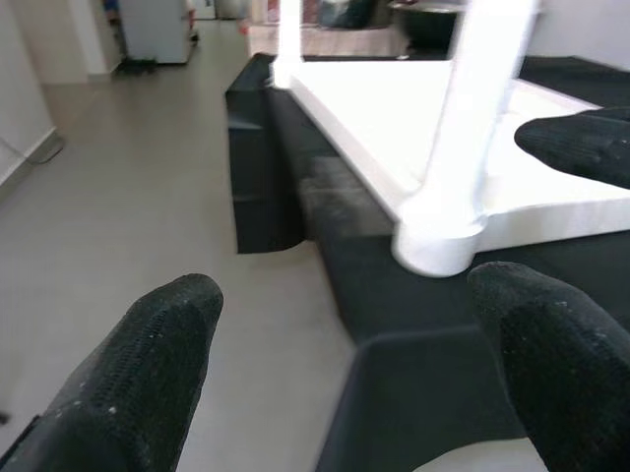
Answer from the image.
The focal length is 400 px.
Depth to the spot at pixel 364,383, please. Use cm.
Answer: 23.2 cm.
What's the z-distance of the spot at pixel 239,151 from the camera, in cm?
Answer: 101.8 cm.
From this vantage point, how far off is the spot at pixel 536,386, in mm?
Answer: 73 mm.
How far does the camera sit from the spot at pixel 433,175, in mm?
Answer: 248 mm.
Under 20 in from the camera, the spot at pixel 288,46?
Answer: No.
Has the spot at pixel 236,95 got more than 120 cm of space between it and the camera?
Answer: No.
